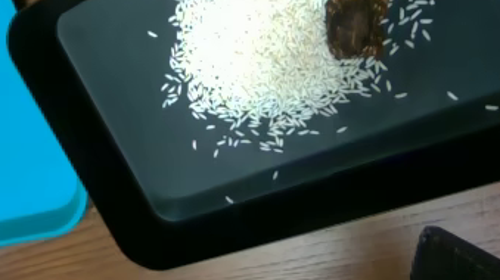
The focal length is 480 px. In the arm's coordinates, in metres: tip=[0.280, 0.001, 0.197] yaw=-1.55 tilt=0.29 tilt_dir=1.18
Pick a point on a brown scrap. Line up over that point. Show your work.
Brown scrap: at (357, 3)
Going straight down, the gripper lands at: (274, 34)
Error right in the image ≈ 0.043 m
Error up in the image ≈ 0.021 m
Image right, in the arm's axes = (cos(yaw), sin(yaw)) = (cos(-1.55), sin(-1.55)) = (0.021, -1.000)
Image up, in the arm's axes = (-sin(yaw), cos(yaw)) = (1.000, 0.021)
Move = error right * image right + error up * image up = 0.043 * (0.021, -1.000) + 0.021 * (1.000, 0.021) = (0.022, -0.043) m
Goal = tip + move = (0.280, 0.001) + (0.022, -0.043) = (0.302, -0.042) m
Distance to move = sqrt(0.022^2 + (-0.043)^2) = 0.048 m
Lined up to begin with (within 0.02 m)? 0.048 >= 0.02, so no
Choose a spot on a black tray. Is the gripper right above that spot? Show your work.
Black tray: at (410, 156)
Going straight down, the gripper lands at: (274, 34)
Error right in the image ≈ 0.083 m
Error up in the image ≈ -0.067 m
Image right, in the arm's axes = (cos(yaw), sin(yaw)) = (cos(-1.55), sin(-1.55)) = (0.021, -1.000)
Image up, in the arm's axes = (-sin(yaw), cos(yaw)) = (1.000, 0.021)
Move = error right * image right + error up * image up = 0.083 * (0.021, -1.000) + (-0.067) * (1.000, 0.021) = (-0.065, -0.084) m
Goal = tip + move = (0.280, 0.001) + (-0.065, -0.084) = (0.215, -0.083) m
Distance to move = sqrt((-0.065)^2 + (-0.084)^2) = 0.106 m
Lined up (within 0.02 m)? 0.106 >= 0.02, so no
